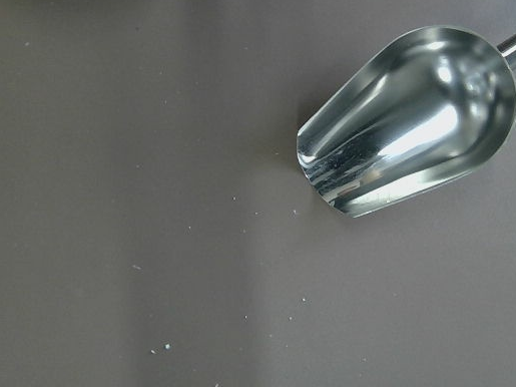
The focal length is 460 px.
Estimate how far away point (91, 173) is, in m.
0.327
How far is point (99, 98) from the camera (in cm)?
32.7
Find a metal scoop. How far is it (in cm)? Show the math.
Position in the image: (427, 110)
Edge pixels: (433, 26), (513, 123)
Span in pixels = sqrt((513 - 433)^2 + (123 - 26)^2) = 126 px
Actual span ≈ 8.0 cm
Depth = focal length * actual span / span in pixels = 460 * 8.0 / 126 = 29.2 cm
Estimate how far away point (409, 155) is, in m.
0.310
